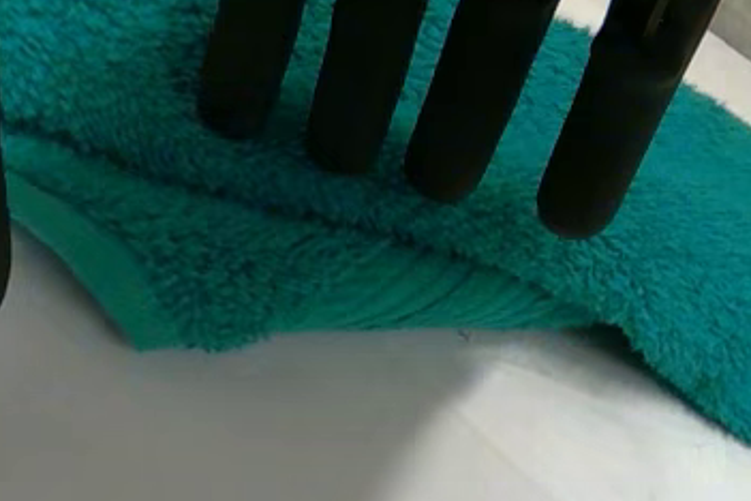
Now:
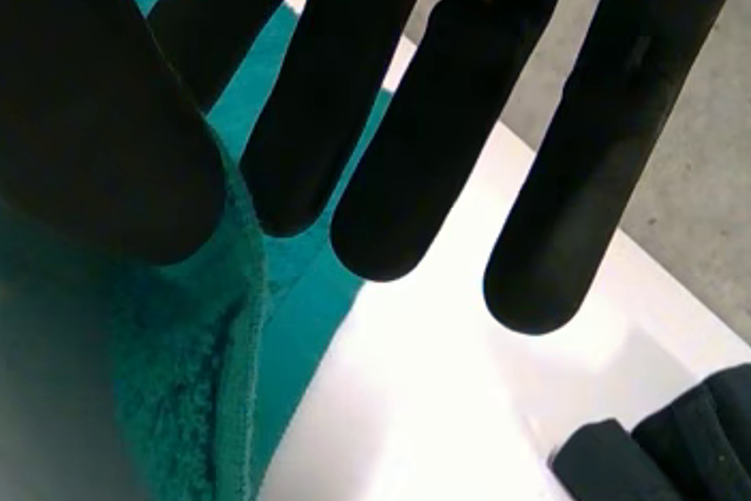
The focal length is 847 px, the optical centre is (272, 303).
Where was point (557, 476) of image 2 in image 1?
out of view
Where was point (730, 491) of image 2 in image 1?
out of view
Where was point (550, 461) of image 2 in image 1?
out of view
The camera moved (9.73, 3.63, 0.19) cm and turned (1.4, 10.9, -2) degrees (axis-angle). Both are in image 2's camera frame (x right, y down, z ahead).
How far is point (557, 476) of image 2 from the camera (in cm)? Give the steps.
Match in image 1: out of view, so can't triangulate
Depth ≈ 26.1 cm
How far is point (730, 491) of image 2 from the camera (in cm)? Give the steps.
Match in image 1: out of view, so can't triangulate
Depth ≈ 23.7 cm
